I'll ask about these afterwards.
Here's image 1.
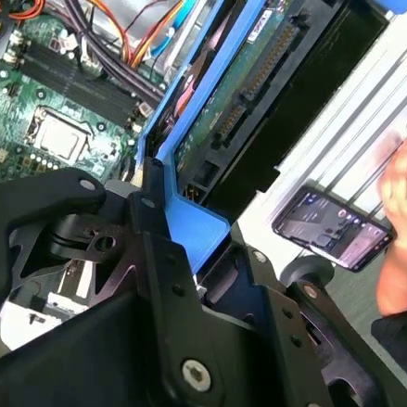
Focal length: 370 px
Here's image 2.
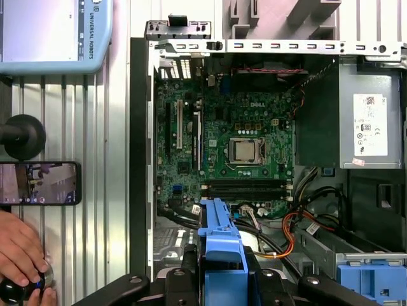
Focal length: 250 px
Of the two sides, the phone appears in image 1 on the right.
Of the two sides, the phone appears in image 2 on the left.
